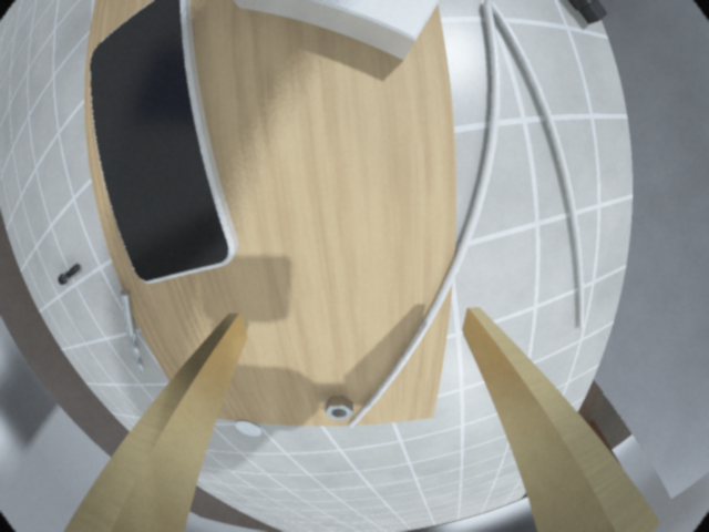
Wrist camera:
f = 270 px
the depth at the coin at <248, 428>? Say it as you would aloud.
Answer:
Eighteen centimetres
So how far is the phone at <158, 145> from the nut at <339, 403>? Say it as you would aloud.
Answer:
Seventeen centimetres
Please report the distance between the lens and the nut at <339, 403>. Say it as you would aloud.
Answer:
Fifteen centimetres
